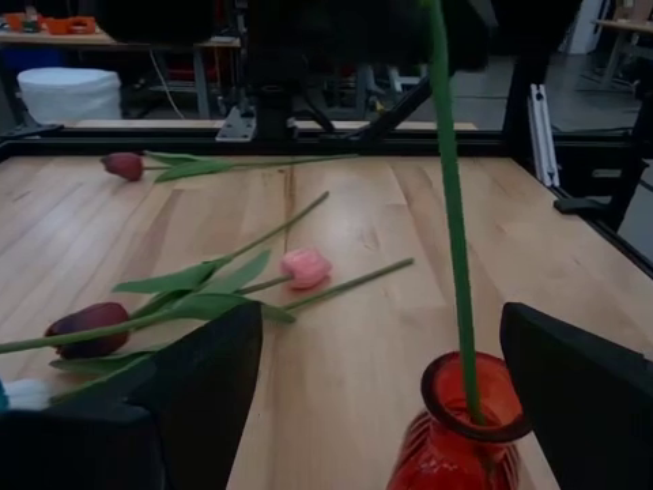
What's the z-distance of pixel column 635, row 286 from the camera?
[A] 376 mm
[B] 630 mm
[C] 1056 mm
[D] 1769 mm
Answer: A
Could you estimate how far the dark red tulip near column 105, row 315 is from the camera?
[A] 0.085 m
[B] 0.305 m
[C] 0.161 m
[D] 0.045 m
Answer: B
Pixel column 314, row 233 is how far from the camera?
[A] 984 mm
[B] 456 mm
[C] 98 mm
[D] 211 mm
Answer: B
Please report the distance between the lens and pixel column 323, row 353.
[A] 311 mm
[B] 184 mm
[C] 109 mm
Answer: A
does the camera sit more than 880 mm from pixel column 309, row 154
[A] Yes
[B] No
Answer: B
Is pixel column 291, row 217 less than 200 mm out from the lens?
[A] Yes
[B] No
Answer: B
